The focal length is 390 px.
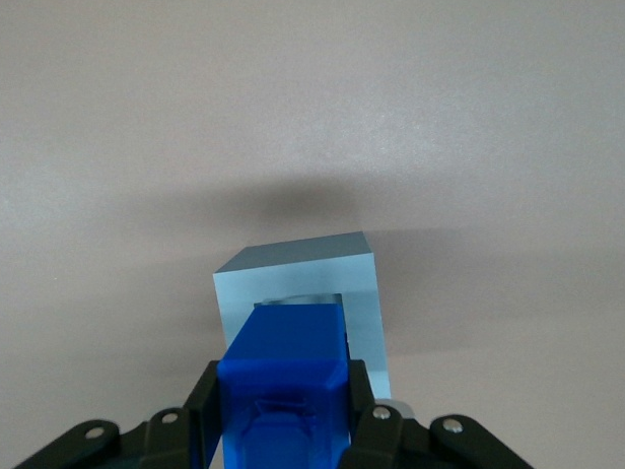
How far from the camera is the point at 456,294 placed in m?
0.297

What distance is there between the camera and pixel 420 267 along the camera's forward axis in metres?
0.296

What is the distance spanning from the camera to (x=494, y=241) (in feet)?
0.952

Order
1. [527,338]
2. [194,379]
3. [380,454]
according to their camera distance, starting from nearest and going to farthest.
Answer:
[380,454] → [527,338] → [194,379]

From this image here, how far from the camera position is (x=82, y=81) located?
0.947 feet

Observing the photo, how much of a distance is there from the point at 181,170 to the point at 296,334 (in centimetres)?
18.3

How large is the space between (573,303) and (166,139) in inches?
13.04

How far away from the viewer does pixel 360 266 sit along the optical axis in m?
0.216

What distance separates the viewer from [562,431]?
30.9 centimetres

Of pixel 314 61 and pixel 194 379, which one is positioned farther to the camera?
pixel 194 379

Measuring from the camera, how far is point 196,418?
0.368 ft

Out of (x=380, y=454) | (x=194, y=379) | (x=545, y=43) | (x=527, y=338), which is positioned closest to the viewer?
(x=380, y=454)

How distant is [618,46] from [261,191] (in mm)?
268

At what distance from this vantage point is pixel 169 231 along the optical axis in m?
0.302

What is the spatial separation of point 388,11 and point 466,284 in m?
0.206

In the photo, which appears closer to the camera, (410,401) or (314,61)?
(314,61)

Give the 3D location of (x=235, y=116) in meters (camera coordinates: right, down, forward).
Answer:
(-0.056, -0.087, 0.287)

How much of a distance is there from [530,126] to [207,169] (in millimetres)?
237

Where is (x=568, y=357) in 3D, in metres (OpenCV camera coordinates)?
(0.199, 0.096, 0.300)

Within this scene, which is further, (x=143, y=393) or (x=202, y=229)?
(x=143, y=393)

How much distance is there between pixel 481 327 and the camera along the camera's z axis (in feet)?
0.985

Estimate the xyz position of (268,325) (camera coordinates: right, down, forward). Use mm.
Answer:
(-20, 41, 175)
